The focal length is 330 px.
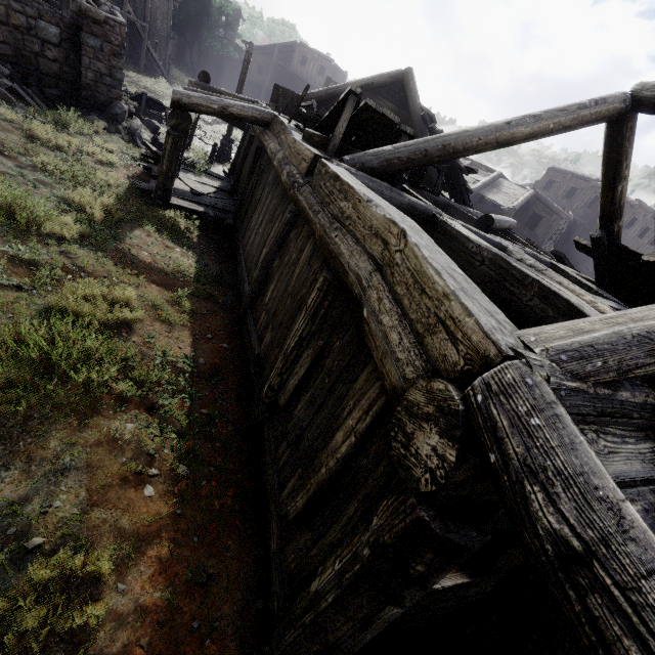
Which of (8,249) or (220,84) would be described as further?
(220,84)

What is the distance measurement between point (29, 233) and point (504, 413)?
7345 mm

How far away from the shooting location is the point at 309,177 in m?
5.32

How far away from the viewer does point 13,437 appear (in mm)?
3221

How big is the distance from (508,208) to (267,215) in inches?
703

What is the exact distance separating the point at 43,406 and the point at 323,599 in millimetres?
3417

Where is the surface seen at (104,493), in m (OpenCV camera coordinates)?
(-2.19, 1.64, 3.23)

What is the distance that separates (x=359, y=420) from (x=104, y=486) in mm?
2704

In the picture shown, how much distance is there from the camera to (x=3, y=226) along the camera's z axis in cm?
522

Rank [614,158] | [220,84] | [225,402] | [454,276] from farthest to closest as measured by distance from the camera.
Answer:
[220,84] > [614,158] > [225,402] > [454,276]

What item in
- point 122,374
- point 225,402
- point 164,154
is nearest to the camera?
point 122,374

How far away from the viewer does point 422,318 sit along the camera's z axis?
2252 millimetres

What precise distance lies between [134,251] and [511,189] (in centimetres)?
2192

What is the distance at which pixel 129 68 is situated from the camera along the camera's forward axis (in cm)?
2995

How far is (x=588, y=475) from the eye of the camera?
4.24ft

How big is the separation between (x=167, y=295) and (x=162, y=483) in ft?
11.6

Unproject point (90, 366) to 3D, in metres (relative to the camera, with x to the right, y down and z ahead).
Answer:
(-2.88, 0.48, 3.98)

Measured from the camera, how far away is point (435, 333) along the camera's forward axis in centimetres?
211

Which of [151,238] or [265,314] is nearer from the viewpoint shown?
[265,314]

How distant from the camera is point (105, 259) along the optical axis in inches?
230

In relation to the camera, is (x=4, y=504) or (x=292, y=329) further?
(x=292, y=329)

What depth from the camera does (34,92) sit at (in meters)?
11.0

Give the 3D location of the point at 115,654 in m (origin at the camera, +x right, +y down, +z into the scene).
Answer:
(-1.69, 2.60, 2.61)
